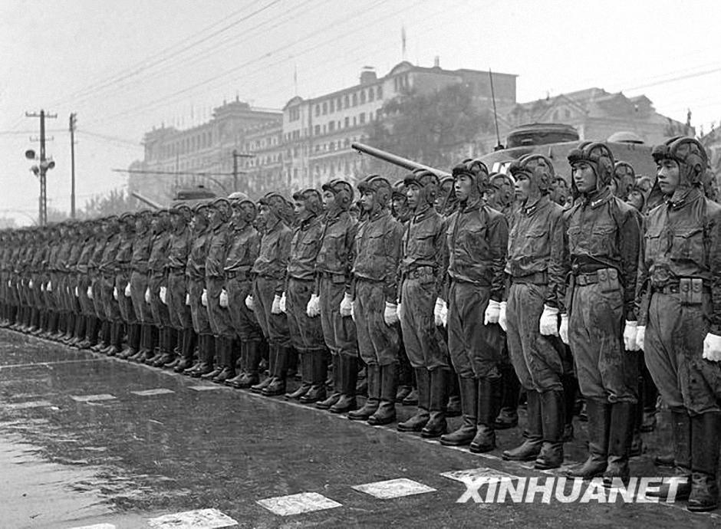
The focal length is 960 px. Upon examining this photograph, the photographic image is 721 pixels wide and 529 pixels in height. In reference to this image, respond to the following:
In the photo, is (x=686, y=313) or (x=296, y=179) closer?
(x=686, y=313)

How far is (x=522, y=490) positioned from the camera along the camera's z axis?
604 centimetres

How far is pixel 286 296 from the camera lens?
9.74 metres

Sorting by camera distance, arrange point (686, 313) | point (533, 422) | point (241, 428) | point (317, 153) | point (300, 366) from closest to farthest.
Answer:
point (686, 313)
point (533, 422)
point (241, 428)
point (300, 366)
point (317, 153)

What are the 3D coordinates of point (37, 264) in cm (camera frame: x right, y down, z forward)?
(-586, -1, 1738)

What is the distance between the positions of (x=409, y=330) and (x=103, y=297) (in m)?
7.53

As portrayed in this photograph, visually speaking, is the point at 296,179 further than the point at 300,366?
Yes

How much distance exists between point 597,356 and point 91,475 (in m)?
3.52

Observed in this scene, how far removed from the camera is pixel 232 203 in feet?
36.6

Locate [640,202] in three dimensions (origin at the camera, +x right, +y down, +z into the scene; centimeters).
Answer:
(253, -56, 866)

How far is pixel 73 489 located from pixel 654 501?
145 inches

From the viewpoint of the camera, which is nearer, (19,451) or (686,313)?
(686,313)

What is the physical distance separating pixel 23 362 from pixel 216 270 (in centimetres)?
425

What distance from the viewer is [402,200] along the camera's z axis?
28.0ft

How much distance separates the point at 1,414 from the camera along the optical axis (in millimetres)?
9289

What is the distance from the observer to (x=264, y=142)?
75312 mm

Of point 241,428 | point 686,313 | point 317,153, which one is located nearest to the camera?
point 686,313

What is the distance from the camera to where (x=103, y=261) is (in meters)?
14.2

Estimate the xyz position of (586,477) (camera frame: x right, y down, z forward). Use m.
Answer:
(1.49, 1.40, 6.31)

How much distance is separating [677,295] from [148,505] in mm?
3420

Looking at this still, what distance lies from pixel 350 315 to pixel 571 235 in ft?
9.41

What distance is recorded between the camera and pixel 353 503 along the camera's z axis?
578 cm

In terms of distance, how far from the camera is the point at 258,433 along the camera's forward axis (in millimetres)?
7980
